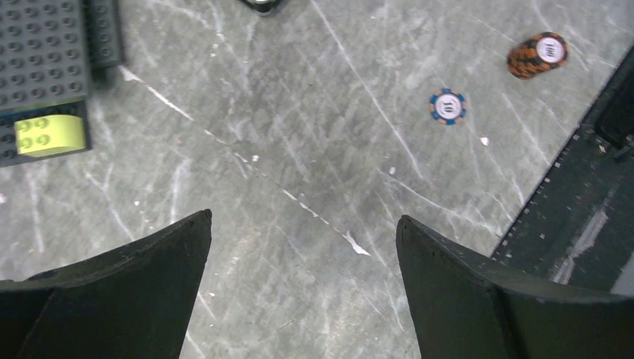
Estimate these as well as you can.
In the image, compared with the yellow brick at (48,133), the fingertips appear lower.
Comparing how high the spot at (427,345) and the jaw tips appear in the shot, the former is lower.
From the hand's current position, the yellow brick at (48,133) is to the left.
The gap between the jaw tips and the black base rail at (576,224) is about 13 inches.
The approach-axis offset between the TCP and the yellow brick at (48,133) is 6 inches.
